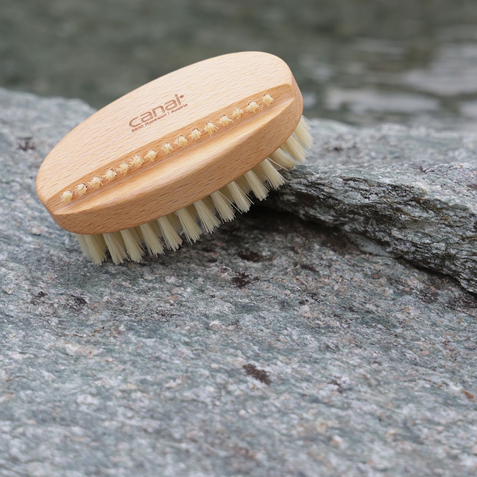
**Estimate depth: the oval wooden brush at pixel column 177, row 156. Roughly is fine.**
Estimated at 29 cm.

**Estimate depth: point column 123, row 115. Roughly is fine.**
Estimated at 32 cm.

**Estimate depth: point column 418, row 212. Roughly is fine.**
Estimated at 29 cm.

